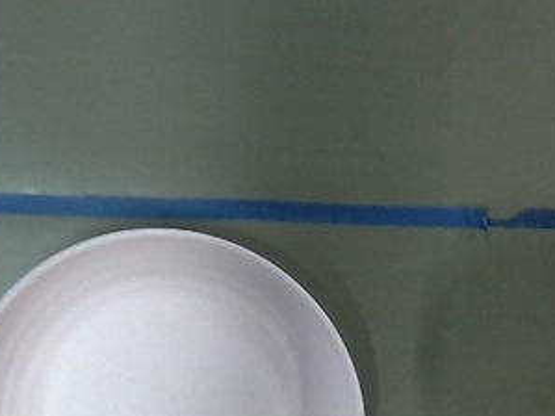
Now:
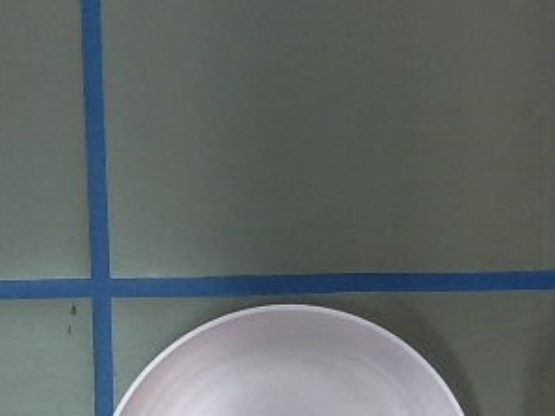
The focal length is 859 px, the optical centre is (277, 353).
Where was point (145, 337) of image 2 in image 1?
[19, 257]
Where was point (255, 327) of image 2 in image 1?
[133, 253]
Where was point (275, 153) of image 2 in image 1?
[164, 65]
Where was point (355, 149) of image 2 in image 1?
[250, 66]
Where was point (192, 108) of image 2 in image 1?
[74, 12]
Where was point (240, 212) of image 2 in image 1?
[124, 129]
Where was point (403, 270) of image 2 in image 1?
[297, 199]
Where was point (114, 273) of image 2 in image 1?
out of view
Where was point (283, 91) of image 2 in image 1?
out of view
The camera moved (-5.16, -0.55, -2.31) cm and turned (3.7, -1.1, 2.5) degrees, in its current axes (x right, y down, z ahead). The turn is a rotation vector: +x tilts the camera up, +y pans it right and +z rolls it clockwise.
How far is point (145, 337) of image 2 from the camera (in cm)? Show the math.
In image 1: (19, 257)
Lens distortion: small
With the camera's turn undone = (19, 257) rotated by (-3.7, 1.1, -2.5) degrees = (35, 324)
Parallax in x = 35 - 145 = -110 px
Pixels from centre = 35 - 277 = -242 px
Depth = (focal length * move right - pixels from centre * move ahead) / parallax = (859 * (-5.16) - (-242) * (-2.31)) / (-110) = (-4432.44 - 559.02) / (-110) = -4991.46 / (-110) = 45.4 cm
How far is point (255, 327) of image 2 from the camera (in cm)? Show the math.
In image 1: (133, 253)
Lens distortion: small
With the camera's turn undone = (133, 253) rotated by (-3.7, 1.1, -2.5) degrees = (148, 315)
Parallax in x = 148 - 255 = -107 px
Pixels from centre = 148 - 277 = -129 px
Depth = (focal length * move right - pixels from centre * move ahead) / parallax = (859 * (-5.16) - (-129) * (-2.31)) / (-107) = (-4432.44 - 297.99) / (-107) = -4730.43 / (-107) = 44.2 cm
